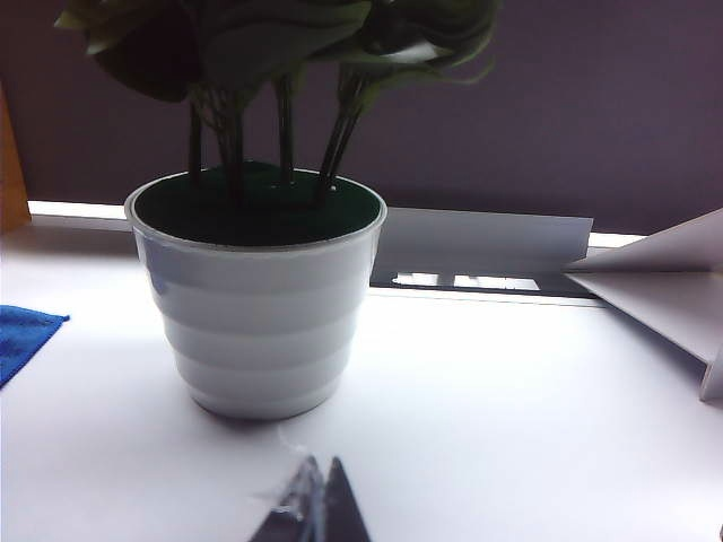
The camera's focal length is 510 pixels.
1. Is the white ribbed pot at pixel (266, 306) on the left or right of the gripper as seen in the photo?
It's left for the white ribbed pot at pixel (266, 306).
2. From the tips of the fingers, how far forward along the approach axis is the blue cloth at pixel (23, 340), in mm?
258 mm ahead.
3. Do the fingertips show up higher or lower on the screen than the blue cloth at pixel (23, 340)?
The fingertips are lower in the picture.
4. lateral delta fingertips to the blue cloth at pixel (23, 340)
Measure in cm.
That's 26.4 cm to the left.
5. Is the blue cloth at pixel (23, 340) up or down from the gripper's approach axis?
To aim directly at the blue cloth at pixel (23, 340), the end effector must shift, in its own frame, down.
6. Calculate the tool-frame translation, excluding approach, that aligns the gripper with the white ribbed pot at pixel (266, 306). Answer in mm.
In the gripper frame, pointing the fingers straight at the white ribbed pot at pixel (266, 306) calls for a shift of 51 mm to the left and 77 mm down.
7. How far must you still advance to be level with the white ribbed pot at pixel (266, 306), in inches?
7.0 in.
